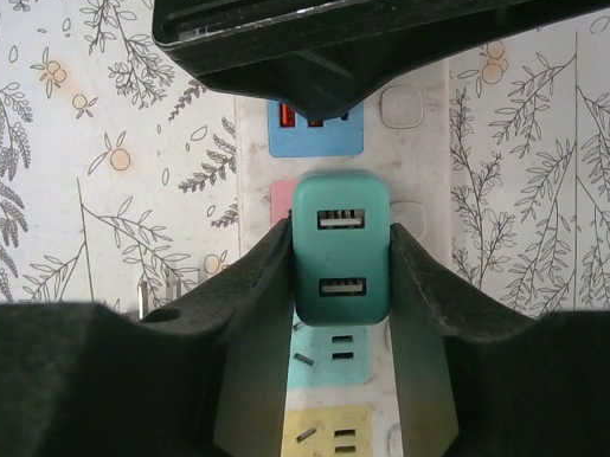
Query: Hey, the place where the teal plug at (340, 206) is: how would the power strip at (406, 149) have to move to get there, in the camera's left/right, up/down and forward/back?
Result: Left by 2.3 centimeters; down by 1.7 centimeters; back by 4.6 centimeters
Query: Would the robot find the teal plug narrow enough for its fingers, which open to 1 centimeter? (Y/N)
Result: N
